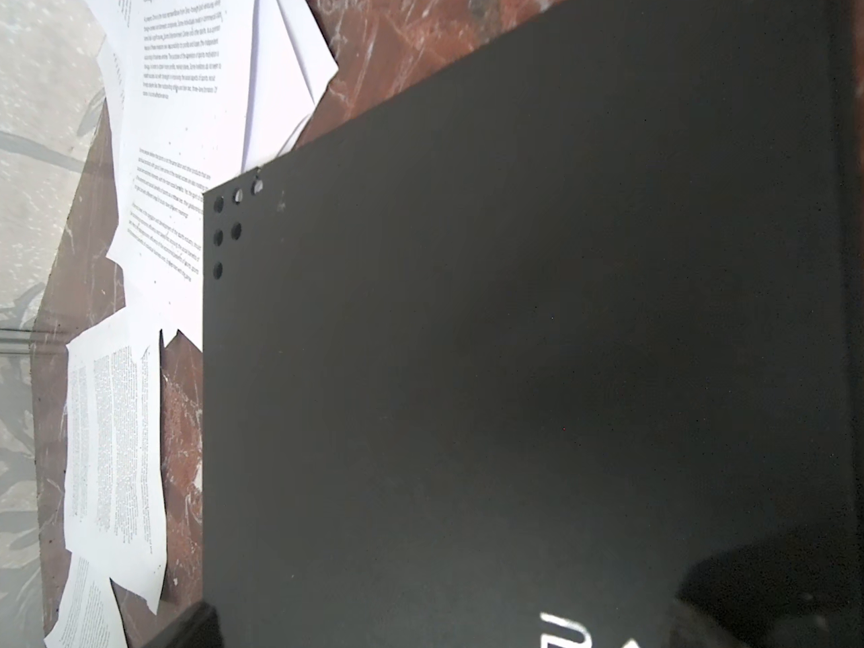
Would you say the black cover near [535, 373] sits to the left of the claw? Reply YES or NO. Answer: NO
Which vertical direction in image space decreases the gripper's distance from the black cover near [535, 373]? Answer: up
